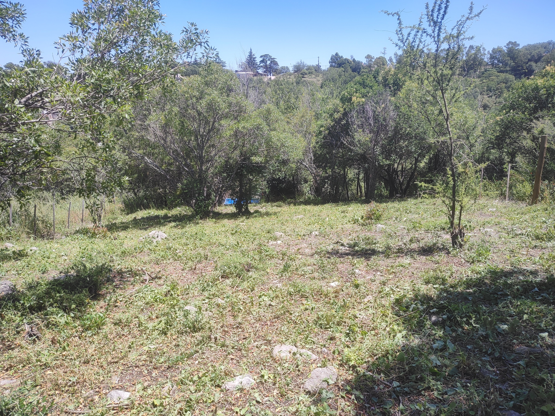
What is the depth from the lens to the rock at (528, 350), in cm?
280.0
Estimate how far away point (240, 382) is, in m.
2.597
